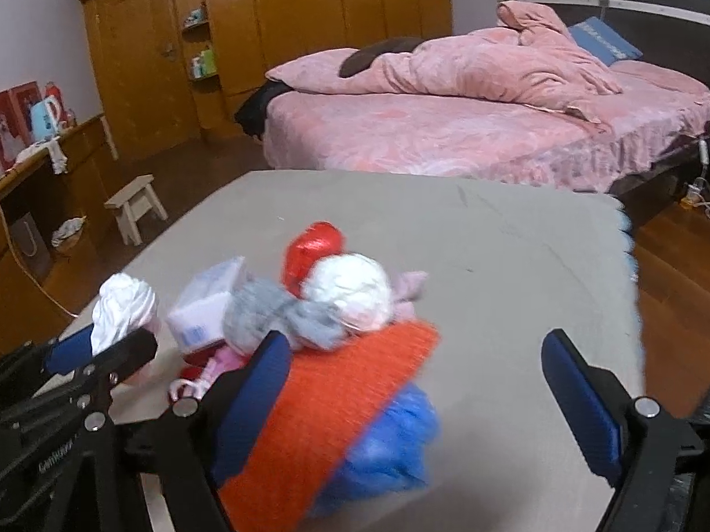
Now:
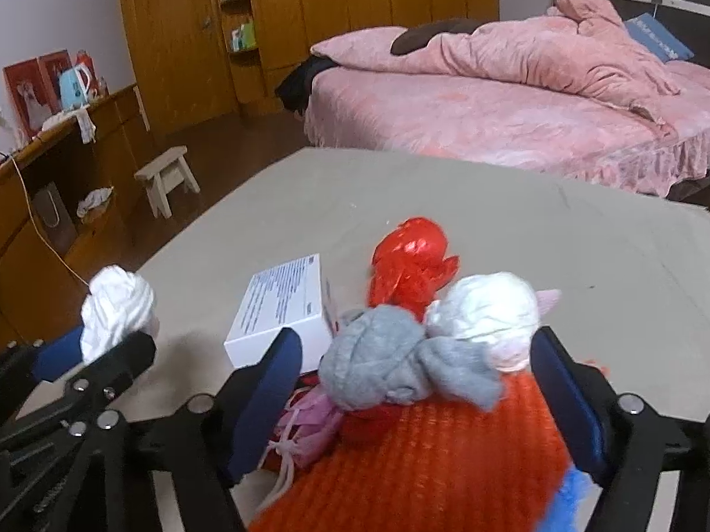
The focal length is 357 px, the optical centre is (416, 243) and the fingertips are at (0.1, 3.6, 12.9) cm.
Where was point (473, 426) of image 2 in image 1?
[325, 366]
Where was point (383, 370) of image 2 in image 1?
[257, 321]
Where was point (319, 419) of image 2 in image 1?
[225, 366]
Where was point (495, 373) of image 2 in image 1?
[338, 325]
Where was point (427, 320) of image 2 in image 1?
[302, 292]
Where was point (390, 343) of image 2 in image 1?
[262, 302]
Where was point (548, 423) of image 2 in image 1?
[384, 363]
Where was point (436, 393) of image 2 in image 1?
[299, 341]
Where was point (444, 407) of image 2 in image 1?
[308, 355]
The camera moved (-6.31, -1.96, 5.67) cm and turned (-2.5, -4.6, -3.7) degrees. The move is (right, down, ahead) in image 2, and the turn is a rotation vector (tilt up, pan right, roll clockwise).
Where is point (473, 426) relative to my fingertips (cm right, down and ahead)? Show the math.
In image 1: (325, 366)
Lens distortion: too large to triangulate
Depth by eye ≈ 13.0 cm
Right of the camera ≈ 2.3 cm
Down from the camera ≈ 7.5 cm
Offset = (right, down, depth) - fingertips = (2.3, 7.5, 13.0) - (0.1, 3.6, 12.9) = (2.2, 3.9, 0.1) cm
Between the fingers? no
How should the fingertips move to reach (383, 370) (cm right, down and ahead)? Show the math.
In image 1: (257, 321)
Lens distortion: too large to triangulate
Depth by eye ≈ 13.4 cm
Right of the camera ≈ -1.3 cm
Down from the camera ≈ 5.0 cm
Offset = (right, down, depth) - fingertips = (-1.3, 5.0, 13.4) - (0.1, 3.6, 12.9) = (-1.4, 1.4, 0.5) cm
Between the fingers? maybe
